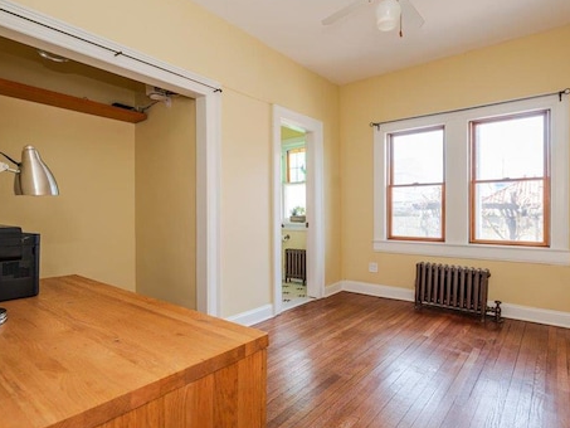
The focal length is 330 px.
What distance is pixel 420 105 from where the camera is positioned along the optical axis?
4.16 meters

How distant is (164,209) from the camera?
349 centimetres

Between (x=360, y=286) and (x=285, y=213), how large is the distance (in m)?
1.94

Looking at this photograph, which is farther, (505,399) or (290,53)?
(290,53)

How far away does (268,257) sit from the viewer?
12.1 feet

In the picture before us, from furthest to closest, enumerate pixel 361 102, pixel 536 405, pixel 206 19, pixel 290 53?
pixel 361 102
pixel 290 53
pixel 206 19
pixel 536 405

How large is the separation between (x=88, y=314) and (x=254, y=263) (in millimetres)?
2176

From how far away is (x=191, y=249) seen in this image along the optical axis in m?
3.19

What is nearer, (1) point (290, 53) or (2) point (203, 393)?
(2) point (203, 393)

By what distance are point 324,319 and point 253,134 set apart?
6.99 feet

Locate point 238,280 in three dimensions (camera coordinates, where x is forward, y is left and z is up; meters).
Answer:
(3.35, 0.47, -0.66)

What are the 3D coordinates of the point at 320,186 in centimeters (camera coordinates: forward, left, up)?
(450, -48, 37)

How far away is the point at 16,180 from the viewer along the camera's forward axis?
1.29 meters

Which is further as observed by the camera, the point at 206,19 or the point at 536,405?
the point at 206,19

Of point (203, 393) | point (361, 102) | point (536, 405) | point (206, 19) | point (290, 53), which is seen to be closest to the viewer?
point (203, 393)

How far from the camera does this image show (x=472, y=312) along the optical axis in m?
3.72

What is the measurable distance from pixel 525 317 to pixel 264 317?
2.77 meters

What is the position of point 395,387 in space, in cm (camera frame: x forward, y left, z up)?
(223, -74, -116)

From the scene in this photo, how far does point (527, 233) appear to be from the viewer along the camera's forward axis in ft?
11.7

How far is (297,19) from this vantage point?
319 centimetres

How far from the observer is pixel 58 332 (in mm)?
1190

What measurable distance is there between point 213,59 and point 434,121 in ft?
8.82

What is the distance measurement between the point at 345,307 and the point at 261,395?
311 centimetres
